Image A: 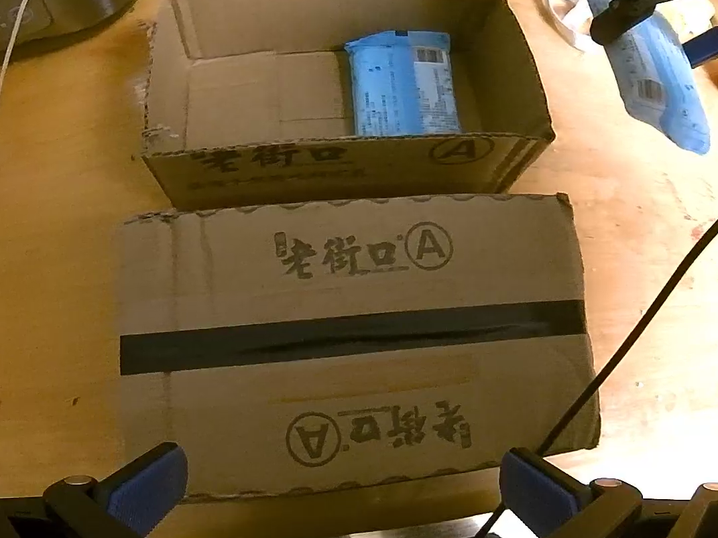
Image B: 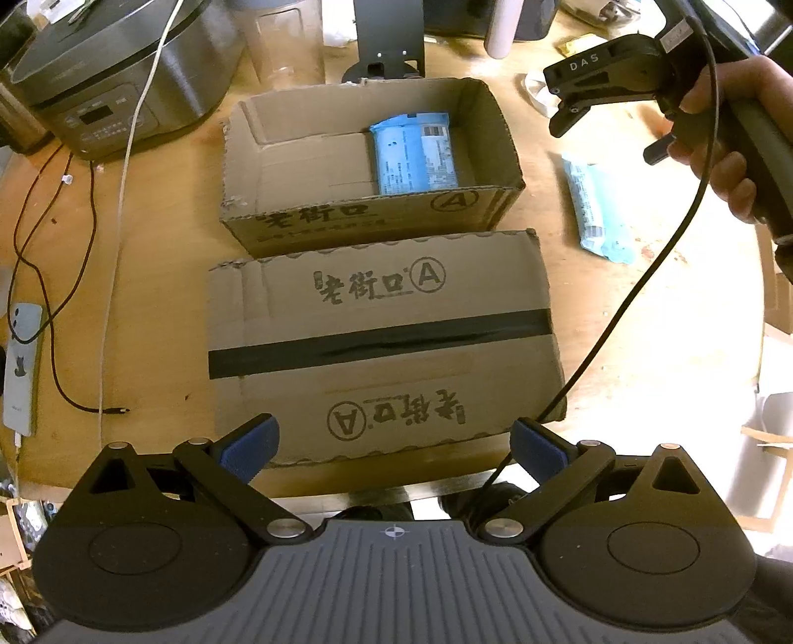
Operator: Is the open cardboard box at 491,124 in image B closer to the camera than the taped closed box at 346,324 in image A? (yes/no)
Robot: No.
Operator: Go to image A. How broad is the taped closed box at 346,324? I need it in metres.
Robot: 0.131
